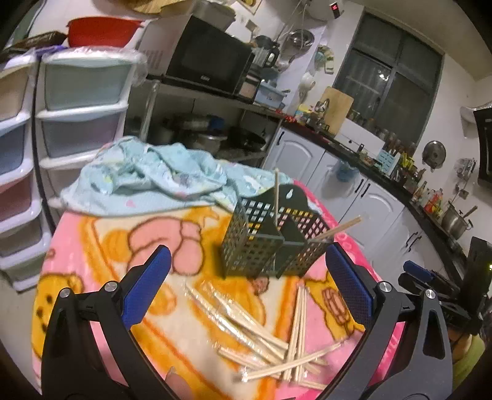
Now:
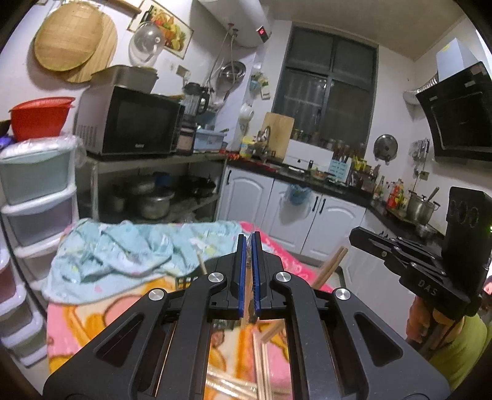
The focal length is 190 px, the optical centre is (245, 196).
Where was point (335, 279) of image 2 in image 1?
hidden
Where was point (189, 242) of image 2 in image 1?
[243, 179]
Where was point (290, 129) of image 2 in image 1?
[348, 108]
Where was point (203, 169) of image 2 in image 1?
[255, 125]
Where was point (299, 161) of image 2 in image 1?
[350, 141]
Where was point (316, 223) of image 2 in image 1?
[355, 206]
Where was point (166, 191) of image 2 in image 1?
[218, 134]
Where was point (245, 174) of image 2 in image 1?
[298, 138]
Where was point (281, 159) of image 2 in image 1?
[333, 135]
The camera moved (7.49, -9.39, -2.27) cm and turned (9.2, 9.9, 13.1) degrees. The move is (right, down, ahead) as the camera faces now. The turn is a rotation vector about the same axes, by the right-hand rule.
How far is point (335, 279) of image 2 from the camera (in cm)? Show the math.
Same point in image 1: hidden, so can't triangulate
Estimated depth ≈ 143.5 cm
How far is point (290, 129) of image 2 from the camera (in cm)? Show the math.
Same point in image 1: (348, 108)
Lens distortion: too large to triangulate
Estimated depth ≈ 188.7 cm
